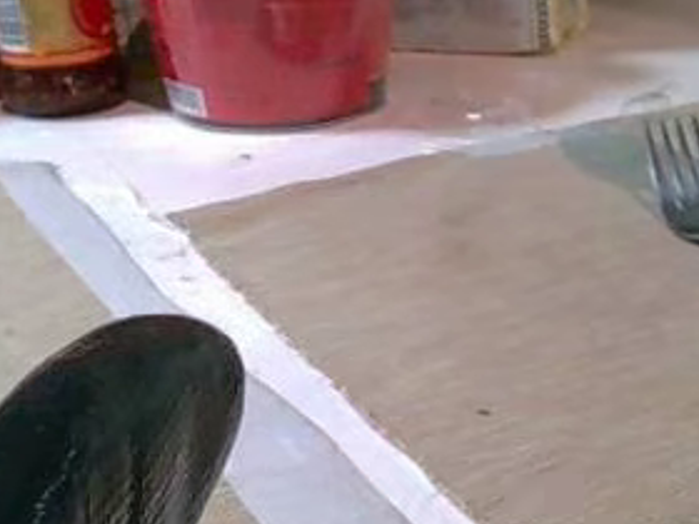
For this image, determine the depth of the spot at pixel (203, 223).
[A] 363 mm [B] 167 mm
[A] 363 mm
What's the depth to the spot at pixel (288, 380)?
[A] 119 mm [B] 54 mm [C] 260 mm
[C] 260 mm
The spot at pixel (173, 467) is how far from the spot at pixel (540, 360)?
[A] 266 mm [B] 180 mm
[B] 180 mm
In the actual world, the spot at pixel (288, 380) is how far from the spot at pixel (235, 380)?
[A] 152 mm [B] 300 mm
[A] 152 mm
